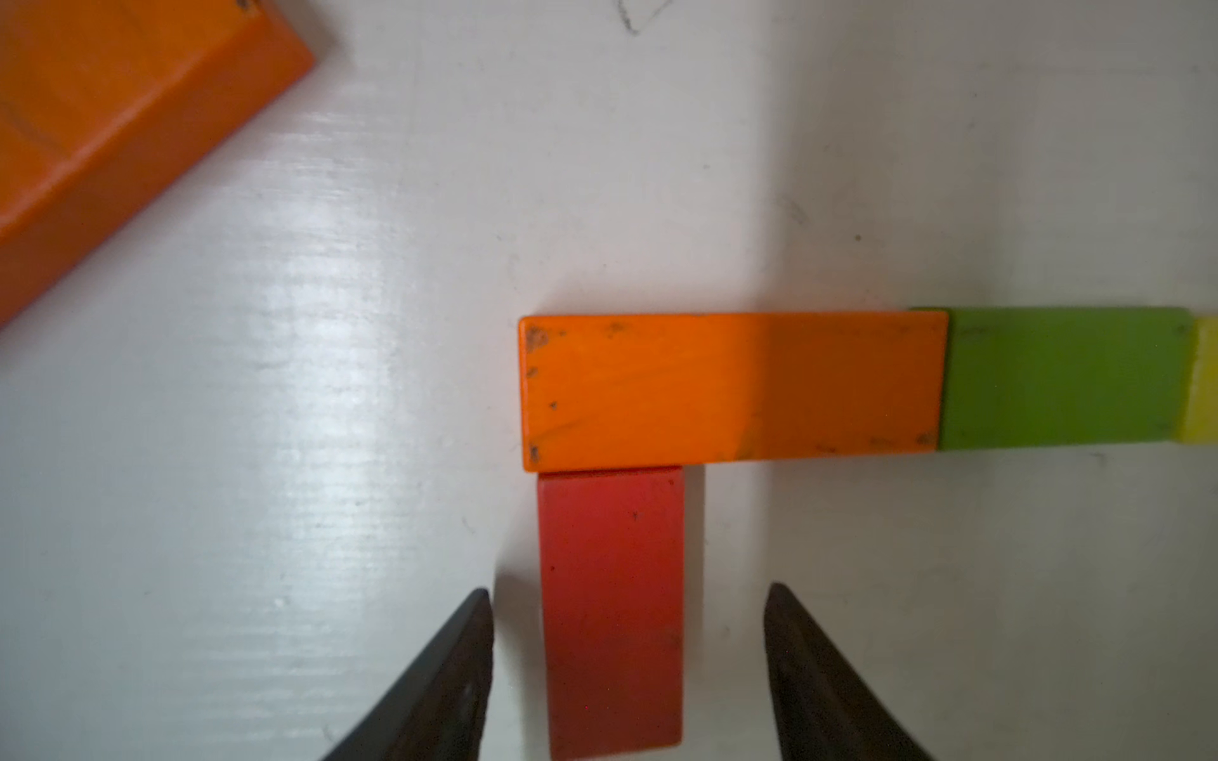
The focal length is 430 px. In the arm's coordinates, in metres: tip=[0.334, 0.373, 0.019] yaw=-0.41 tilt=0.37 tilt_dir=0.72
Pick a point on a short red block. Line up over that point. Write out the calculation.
Short red block: pixel (609, 612)
Spot straight below the gripper: (620, 616)
Offset right in the image ≈ -0.003 m
Offset up in the image ≈ 0.005 m
Image right, in the arm's axes = (cos(yaw), sin(yaw)) = (cos(-0.41), sin(-0.41)) = (0.917, -0.399)
Image up, in the arm's axes = (-sin(yaw), cos(yaw)) = (0.399, 0.917)
Move = offset right × image right + offset up × image up = -0.003 × (0.917, -0.399) + 0.005 × (0.399, 0.917) = (-0.001, 0.006) m
Target = tip + move = (0.334, 0.373) + (-0.001, 0.006) = (0.333, 0.379) m
Length of the move = √((-0.001)² + 0.006²) = 0.006 m
Lined up already (within 0.02 m)? 0.006 < 0.02, so yes
